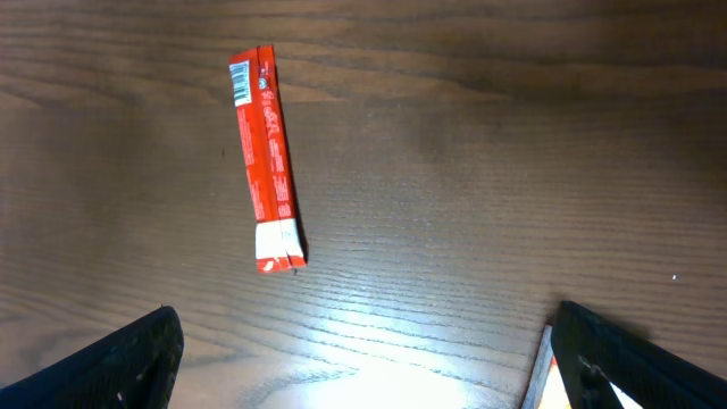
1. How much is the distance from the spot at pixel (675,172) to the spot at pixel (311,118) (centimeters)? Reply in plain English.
approx 21.5 cm
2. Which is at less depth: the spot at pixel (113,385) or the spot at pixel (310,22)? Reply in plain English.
It's the spot at pixel (113,385).
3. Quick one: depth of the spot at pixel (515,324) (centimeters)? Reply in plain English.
Roughly 21.9 cm from the viewpoint.
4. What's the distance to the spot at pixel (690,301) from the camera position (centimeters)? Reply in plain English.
Somewhere near 19.7 cm.
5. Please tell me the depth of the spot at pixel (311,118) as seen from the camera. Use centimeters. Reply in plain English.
It's about 25.1 cm away.
